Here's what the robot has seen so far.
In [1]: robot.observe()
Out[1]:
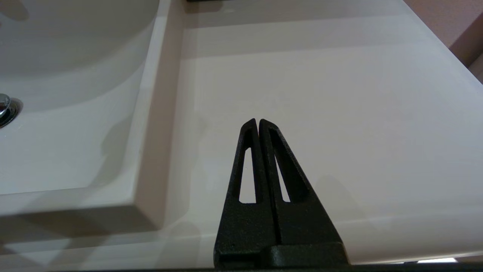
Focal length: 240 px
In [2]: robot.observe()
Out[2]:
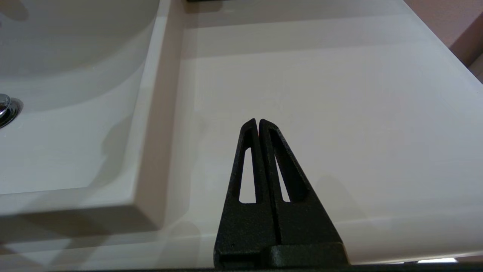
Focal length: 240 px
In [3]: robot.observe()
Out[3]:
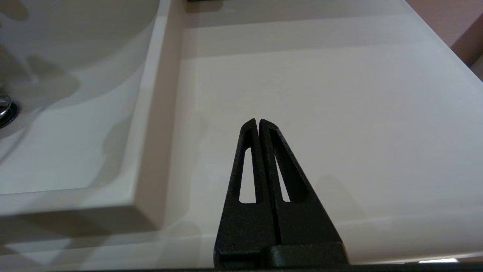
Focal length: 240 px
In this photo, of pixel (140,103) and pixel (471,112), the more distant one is pixel (471,112).
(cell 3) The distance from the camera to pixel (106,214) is 7.5 inches.
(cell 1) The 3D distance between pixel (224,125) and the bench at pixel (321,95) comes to 5.0 inches.
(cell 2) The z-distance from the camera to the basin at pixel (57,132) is 13.2 inches.
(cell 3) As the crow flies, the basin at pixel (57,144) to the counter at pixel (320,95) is 13.9 inches.
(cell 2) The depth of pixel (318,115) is 11.3 inches.
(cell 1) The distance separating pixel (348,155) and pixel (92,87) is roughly 15.3 inches.
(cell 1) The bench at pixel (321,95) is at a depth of 11.9 inches.
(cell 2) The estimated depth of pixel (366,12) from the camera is 15.5 inches.
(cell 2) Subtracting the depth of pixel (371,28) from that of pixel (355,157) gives -4.6 inches.
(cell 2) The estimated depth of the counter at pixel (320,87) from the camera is 12.2 inches.
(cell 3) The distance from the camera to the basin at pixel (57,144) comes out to 12.7 inches.
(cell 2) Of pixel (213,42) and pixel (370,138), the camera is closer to pixel (370,138).
